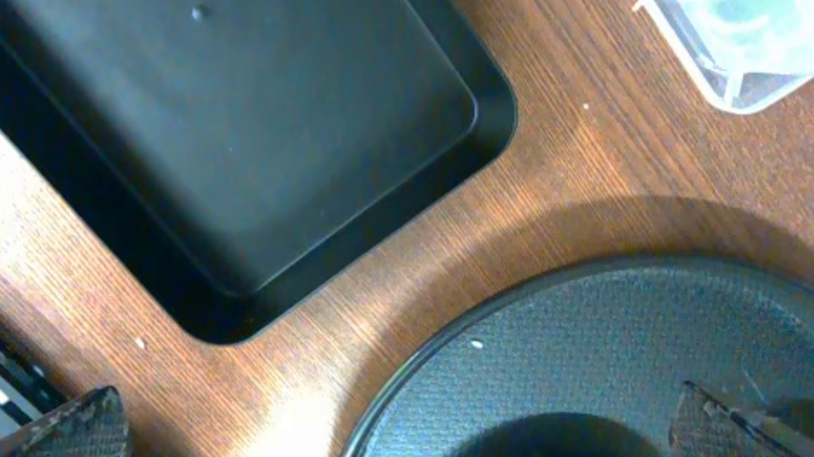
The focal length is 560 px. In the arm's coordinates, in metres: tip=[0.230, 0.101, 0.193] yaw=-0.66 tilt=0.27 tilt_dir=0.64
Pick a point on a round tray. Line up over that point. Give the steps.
Round tray: pixel (629, 355)
Where the gripper would land: (375, 204)
Error right in the picture ≈ 0.148 m
Error up in the picture ≈ -0.090 m
Picture right, in the arm's axes = (cos(yaw), sin(yaw)) = (cos(-0.66), sin(-0.66)) = (0.790, -0.613)
Picture up, in the arm's axes = (-sin(yaw), cos(yaw)) = (0.613, 0.790)
Move = error right × picture right + error up × picture up = 0.148 × (0.790, -0.613) + (-0.090) × (0.613, 0.790) = (0.062, -0.162) m
Goal = tip + move = (0.230, 0.101) + (0.062, -0.162) = (0.292, -0.061) m
Distance to move = √(0.062² + (-0.162)²) = 0.173 m
Lined up before the move (within 0.02 m)? 0.173 ≥ 0.02, so no
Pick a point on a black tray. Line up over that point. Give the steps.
Black tray: pixel (250, 96)
Where the gripper would land: (375, 204)
Error right in the picture ≈ -0.063 m
Error up in the picture ≈ 0.055 m
Picture right, in the arm's axes = (cos(yaw), sin(yaw)) = (cos(-0.66), sin(-0.66)) = (0.790, -0.613)
Picture up, in the arm's axes = (-sin(yaw), cos(yaw)) = (0.613, 0.790)
Move = error right × picture right + error up × picture up = -0.063 × (0.790, -0.613) + 0.055 × (0.613, 0.790) = (-0.016, 0.082) m
Goal = tip + move = (0.230, 0.101) + (-0.016, 0.082) = (0.214, 0.183) m
Distance to move = √((-0.016)² + 0.082²) = 0.084 m
Lined up before the move (within 0.02 m)? 0.084 ≥ 0.02, so no
